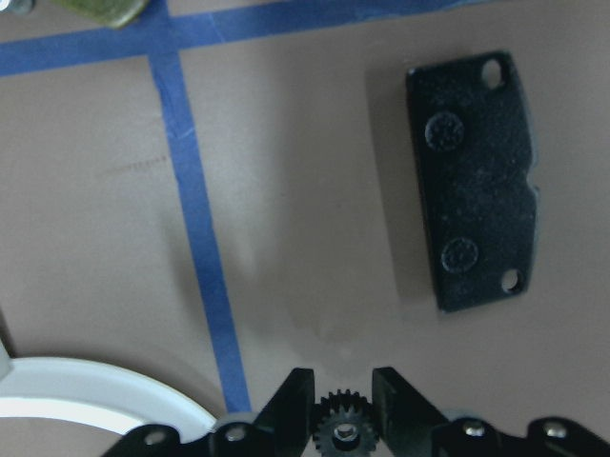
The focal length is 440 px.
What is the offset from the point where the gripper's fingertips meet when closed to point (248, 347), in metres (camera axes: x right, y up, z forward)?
(-0.036, 0.010, 0.016)

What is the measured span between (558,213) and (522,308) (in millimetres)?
41

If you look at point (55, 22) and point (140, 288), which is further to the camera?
point (140, 288)

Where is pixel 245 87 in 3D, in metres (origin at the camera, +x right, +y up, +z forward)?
(-0.021, 0.049, 0.150)

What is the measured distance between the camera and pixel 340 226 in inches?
6.51

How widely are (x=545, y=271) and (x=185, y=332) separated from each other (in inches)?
5.72

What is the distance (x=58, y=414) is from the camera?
0.491ft

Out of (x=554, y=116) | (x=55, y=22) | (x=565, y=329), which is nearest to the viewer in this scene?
(x=55, y=22)

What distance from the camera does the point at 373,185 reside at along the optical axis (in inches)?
6.38

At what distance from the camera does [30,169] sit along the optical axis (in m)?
0.15

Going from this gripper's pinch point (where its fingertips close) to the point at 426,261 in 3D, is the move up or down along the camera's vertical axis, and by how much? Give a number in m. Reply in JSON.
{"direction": "up", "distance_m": 0.045}

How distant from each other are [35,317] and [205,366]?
2.60 inches

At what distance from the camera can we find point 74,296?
0.541 feet

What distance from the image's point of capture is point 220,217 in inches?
6.34

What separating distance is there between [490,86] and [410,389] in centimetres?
10.1

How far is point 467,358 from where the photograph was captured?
0.19 meters

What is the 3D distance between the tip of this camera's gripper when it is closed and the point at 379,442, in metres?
0.05

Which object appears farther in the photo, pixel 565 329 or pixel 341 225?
pixel 565 329

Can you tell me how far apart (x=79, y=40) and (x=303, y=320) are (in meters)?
0.12

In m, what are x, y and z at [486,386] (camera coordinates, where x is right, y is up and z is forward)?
(0.077, -0.067, 0.190)

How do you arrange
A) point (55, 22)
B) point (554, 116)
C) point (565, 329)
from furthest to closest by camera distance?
point (565, 329) → point (554, 116) → point (55, 22)

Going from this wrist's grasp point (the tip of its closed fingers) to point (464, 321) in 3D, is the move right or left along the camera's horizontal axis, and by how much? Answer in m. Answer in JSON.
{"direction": "right", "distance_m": 0.052}

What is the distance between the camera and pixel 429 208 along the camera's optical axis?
0.509ft

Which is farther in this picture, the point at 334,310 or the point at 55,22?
the point at 334,310

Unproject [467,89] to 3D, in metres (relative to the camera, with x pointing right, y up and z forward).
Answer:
(0.053, 0.047, 0.146)

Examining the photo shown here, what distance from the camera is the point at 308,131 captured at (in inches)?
6.11

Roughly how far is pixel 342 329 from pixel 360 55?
0.10 m
